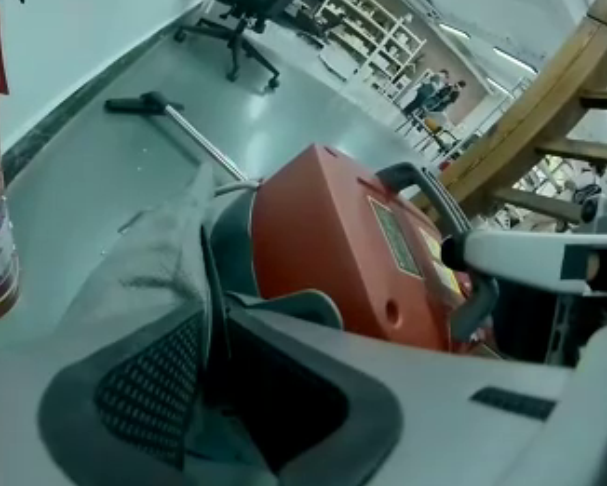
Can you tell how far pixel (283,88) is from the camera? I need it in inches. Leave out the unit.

63.9

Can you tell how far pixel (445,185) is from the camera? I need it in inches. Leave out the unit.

40.3

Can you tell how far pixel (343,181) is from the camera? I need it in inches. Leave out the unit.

7.6

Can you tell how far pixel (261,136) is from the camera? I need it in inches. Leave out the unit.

42.2

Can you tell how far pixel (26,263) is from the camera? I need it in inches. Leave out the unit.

12.7

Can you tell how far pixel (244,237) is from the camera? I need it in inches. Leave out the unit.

7.7

